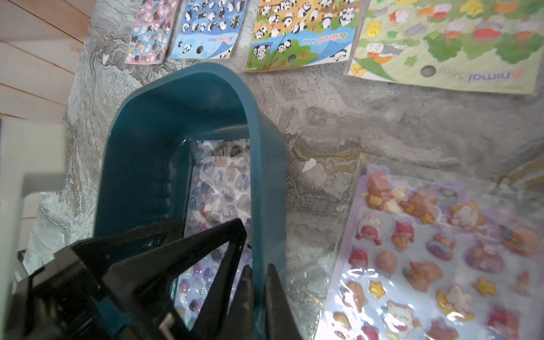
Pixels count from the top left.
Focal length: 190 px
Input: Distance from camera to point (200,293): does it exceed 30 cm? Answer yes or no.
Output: No
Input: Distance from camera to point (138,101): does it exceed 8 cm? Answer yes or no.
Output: Yes
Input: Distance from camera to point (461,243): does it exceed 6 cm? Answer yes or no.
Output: Yes
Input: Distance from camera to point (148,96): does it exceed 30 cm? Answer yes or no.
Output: No
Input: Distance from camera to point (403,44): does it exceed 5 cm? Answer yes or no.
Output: Yes
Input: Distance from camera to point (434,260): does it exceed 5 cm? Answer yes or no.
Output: Yes
